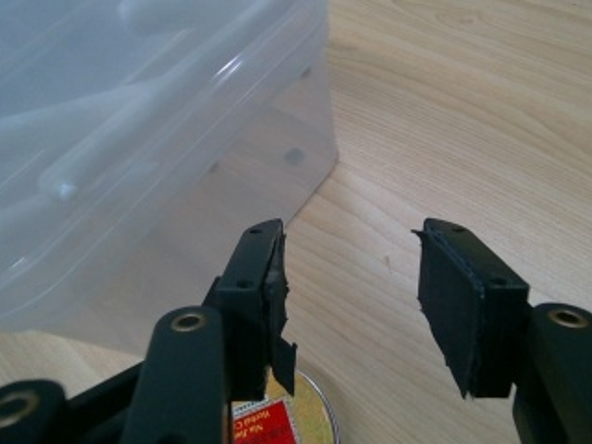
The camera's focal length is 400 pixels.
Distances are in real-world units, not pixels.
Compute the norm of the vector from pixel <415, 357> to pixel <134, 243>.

about 0.135 m

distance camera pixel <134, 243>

about 0.141 m

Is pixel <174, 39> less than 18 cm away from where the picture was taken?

yes

